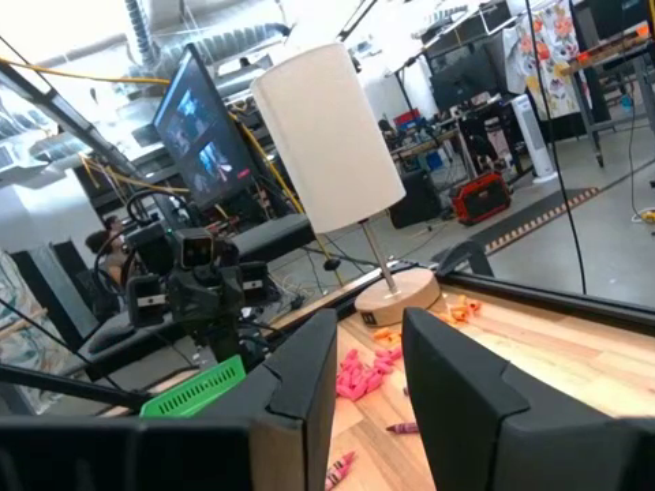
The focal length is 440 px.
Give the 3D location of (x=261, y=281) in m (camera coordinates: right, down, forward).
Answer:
(-0.094, 0.052, 0.635)

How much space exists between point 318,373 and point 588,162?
4944 mm

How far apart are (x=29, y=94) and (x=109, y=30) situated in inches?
42.65

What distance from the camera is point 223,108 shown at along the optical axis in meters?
1.113

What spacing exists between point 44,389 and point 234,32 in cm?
449.8

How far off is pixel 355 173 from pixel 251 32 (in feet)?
14.764

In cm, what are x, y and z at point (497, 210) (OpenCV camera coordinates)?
(156.1, -31.9, 403.4)

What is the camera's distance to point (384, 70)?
16.378 ft

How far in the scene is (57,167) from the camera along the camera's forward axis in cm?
448.4

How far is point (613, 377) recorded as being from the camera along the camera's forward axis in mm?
374

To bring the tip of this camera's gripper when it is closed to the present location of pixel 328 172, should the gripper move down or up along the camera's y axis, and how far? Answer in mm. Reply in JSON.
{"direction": "up", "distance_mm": 122}

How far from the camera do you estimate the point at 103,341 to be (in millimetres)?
1127

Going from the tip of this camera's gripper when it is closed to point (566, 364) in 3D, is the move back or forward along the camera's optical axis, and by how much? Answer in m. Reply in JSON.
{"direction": "forward", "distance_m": 0.306}

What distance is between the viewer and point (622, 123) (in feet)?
12.883

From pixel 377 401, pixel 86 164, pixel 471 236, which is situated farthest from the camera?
pixel 86 164

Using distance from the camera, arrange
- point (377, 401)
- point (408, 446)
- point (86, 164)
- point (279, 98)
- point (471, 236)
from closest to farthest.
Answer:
point (408, 446), point (377, 401), point (279, 98), point (471, 236), point (86, 164)

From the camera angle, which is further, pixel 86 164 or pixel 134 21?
pixel 86 164

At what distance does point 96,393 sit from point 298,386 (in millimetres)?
764

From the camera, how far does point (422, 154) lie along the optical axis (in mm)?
4792

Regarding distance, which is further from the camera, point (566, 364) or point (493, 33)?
point (493, 33)

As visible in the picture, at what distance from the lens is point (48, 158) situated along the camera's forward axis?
173.48 inches

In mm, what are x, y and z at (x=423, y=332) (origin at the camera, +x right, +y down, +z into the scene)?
(20, 18, 90)

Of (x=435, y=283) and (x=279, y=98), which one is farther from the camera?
(x=435, y=283)

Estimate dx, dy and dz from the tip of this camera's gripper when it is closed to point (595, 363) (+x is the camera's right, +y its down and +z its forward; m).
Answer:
(0.235, 0.089, 0.291)

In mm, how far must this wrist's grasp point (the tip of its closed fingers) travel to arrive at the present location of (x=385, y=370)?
457

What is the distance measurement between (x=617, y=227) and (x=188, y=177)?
8.365 feet

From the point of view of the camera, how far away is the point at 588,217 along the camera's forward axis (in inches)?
119.01
